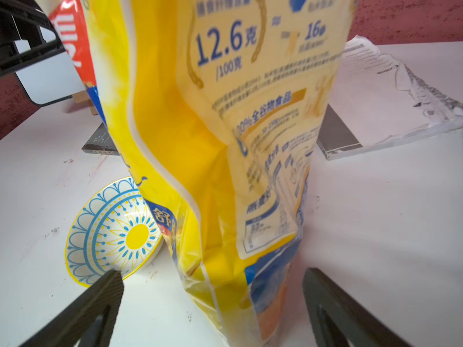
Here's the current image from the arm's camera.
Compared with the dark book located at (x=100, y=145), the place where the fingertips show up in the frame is lower.
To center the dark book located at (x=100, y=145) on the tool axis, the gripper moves 21.9 cm to the left and 4.3 cm down.
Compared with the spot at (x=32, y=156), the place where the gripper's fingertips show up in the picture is lower.
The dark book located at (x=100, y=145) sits 37.4 cm from the gripper's fingertips.
